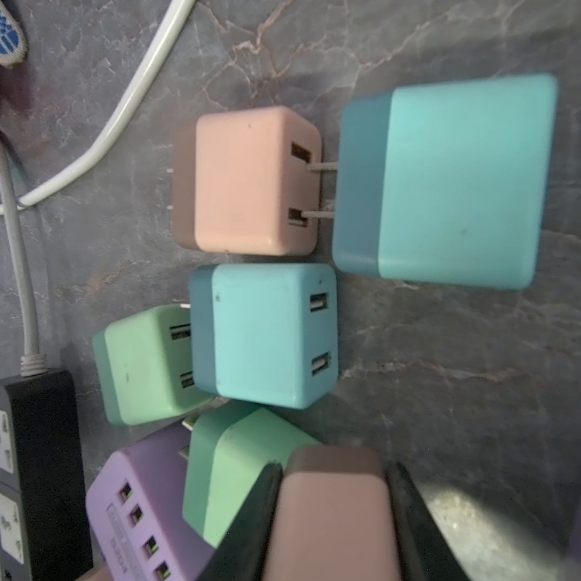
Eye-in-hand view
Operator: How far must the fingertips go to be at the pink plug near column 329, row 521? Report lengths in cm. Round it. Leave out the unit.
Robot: 2
